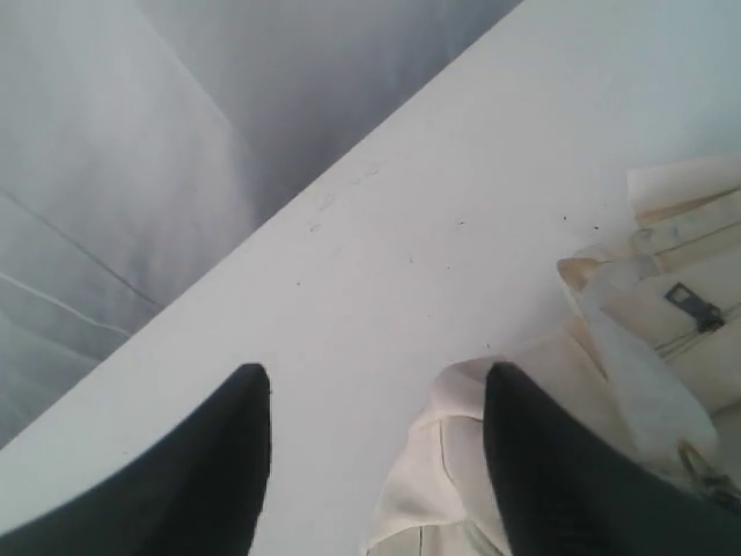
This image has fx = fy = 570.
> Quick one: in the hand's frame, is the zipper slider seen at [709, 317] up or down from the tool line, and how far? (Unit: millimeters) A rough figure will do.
56 down
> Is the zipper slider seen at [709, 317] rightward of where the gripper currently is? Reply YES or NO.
YES
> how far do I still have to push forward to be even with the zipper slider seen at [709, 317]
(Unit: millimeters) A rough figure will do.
151
